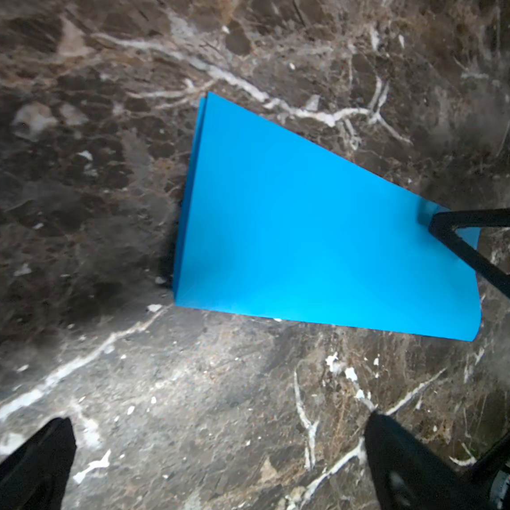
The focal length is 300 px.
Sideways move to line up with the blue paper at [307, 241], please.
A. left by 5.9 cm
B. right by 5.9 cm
B
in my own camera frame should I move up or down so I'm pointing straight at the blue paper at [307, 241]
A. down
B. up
B
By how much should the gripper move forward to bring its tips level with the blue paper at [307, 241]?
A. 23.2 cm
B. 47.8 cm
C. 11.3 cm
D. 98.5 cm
C
